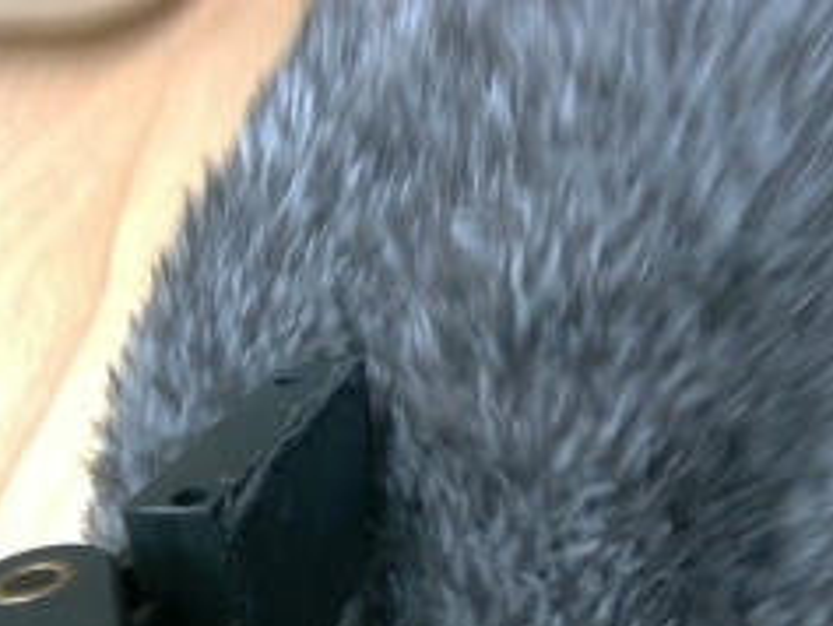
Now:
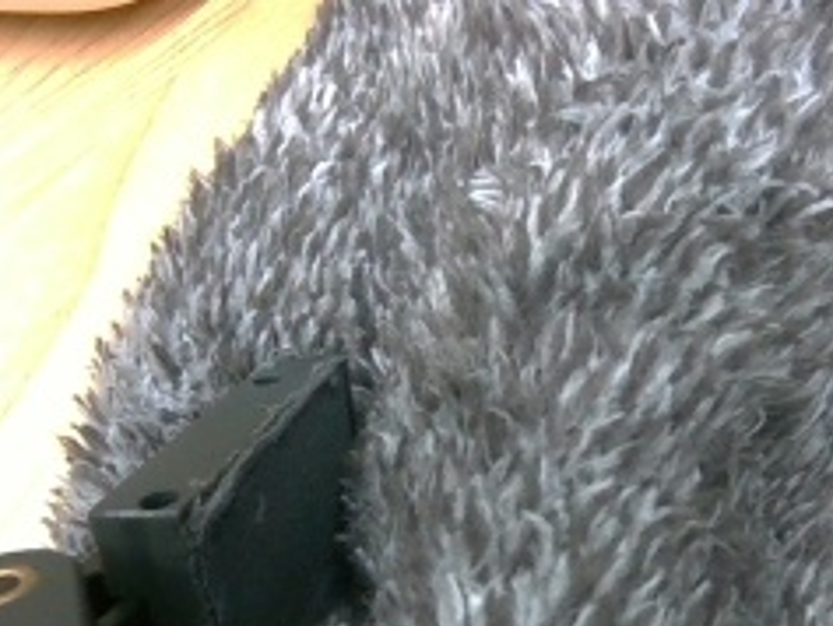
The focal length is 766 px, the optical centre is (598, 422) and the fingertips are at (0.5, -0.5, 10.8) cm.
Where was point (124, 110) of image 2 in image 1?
[121, 120]
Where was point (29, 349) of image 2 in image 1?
[49, 375]
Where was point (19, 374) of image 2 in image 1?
[41, 399]
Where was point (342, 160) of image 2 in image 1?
[318, 165]
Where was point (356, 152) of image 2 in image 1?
[331, 155]
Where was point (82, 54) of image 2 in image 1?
[77, 62]
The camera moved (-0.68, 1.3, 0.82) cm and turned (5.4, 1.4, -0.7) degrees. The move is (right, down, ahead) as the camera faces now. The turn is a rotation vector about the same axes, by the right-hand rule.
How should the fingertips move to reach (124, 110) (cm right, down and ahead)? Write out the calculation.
Match in image 1: (121, 120)
Lens distortion: small
Corrected for the turn = (121, 120) rotated by (-5.4, -1.4, 0.7) degrees = (114, 191)
Shift in y = 191 - 110 = 81 px
Pixels from centre = 191 - 422 = -231 px
Depth = (focal length × move down - pixels from centre × move ahead) / shift = (766 × 1.3 - (-231) × 0.82) / 81 = (995.8 - (-189.42)) / 81 = 1185.22 / 81 = 14.6 cm
Right of the camera = (x - centre x) × depth / focal length = (124 - 598) × 14.6 / 766 = -9.0 cm
Down from the camera = (y - centre y) × depth / focal length = (110 - 422) × 14.6 / 766 = -5.9 cm
From the fingertips = (right, down, depth) - fingertips = (-9.0, -5.9, 14.6) - (0.5, -0.5, 10.8) = (-9.5, -5.4, 3.8) cm
Between the fingers? no
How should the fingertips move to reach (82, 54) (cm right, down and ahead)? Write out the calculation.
Match in image 1: (77, 62)
Lens distortion: small
Corrected for the turn = (77, 62) rotated by (-5.4, -1.4, 0.7) degrees = (74, 135)
Shift in y = 135 - 54 = 81 px
Pixels from centre = 135 - 422 = -287 px
Depth = (focal length × move down - pixels from centre × move ahead) / shift = (766 × 1.3 - (-287) × 0.82) / 81 = (995.8 - (-235.34)) / 81 = 1231.14 / 81 = 15.2 cm
Right of the camera ≈ -10.4 cm
Down from the camera ≈ -7.4 cm
From the fingertips = (right, down, depth) - fingertips = (-10.4, -7.4, 15.2) - (0.5, -0.5, 10.8) = (-10.9, -6.9, 4.4) cm
Between the fingers? no
